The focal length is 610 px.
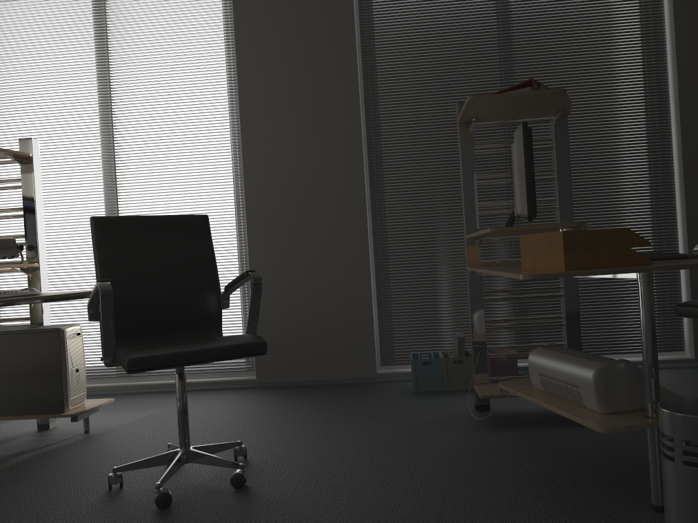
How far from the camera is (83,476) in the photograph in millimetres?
2464

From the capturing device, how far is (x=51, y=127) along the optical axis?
435 cm

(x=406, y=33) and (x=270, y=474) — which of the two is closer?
(x=270, y=474)

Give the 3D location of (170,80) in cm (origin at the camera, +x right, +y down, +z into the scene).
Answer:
(-122, -124, 417)

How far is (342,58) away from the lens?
3997mm

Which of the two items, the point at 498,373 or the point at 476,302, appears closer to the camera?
the point at 476,302

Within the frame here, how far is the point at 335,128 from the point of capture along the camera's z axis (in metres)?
4.00

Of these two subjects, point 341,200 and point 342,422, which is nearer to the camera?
point 342,422

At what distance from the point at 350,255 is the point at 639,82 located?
217 cm

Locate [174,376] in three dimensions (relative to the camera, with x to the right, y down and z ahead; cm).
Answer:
(-121, 80, 424)

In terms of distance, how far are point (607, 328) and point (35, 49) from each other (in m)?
4.37

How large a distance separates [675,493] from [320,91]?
3160mm

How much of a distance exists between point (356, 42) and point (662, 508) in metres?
3.31

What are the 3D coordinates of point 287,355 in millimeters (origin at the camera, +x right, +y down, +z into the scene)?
(-407, 624, 4037)

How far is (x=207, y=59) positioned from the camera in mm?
4156

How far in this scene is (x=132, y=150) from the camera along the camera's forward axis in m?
4.17

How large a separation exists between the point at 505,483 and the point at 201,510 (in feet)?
3.40

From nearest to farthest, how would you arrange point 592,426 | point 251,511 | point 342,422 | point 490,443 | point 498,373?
point 592,426 < point 251,511 < point 490,443 < point 342,422 < point 498,373

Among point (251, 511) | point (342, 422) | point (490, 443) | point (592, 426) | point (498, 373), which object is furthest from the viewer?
point (498, 373)

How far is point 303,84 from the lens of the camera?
402 centimetres

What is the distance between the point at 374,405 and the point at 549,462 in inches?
48.3

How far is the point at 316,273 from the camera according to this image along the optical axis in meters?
4.02

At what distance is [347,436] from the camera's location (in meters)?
2.79
